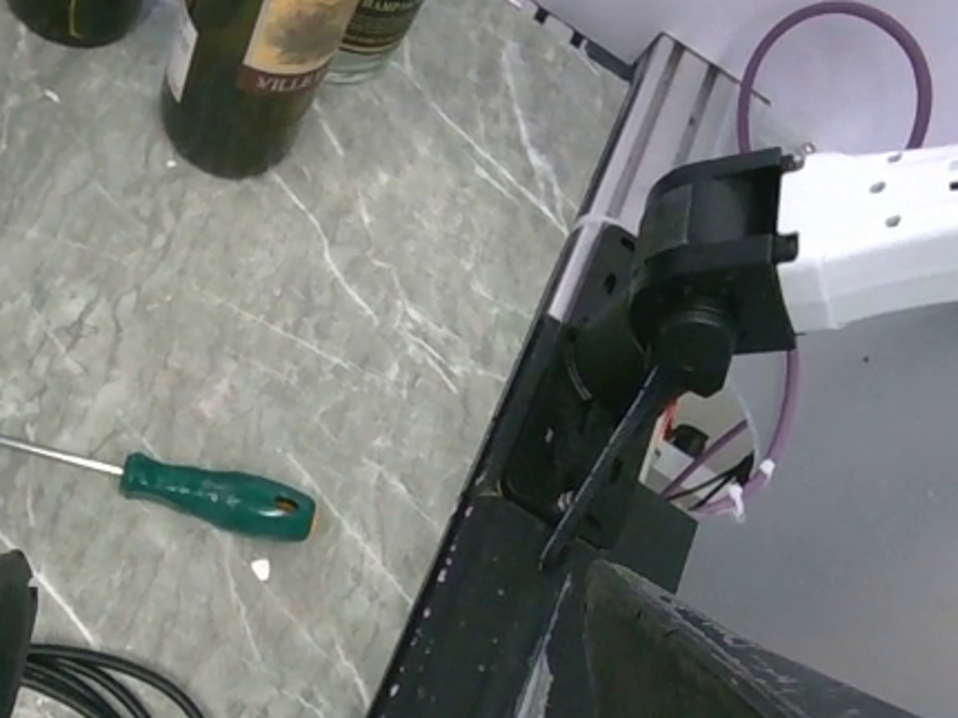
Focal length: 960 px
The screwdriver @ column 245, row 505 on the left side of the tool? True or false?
true
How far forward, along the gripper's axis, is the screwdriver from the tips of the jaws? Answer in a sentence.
Along the gripper's pointing direction, the screwdriver lies ahead of the fingertips by 17.2 centimeters.
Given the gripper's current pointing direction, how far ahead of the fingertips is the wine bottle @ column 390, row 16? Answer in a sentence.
The forward distance from the fingertips along the tool axis to the wine bottle @ column 390, row 16 is 42.2 centimeters.
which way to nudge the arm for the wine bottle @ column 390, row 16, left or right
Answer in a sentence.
Relative to the gripper, the wine bottle @ column 390, row 16 is on the right.
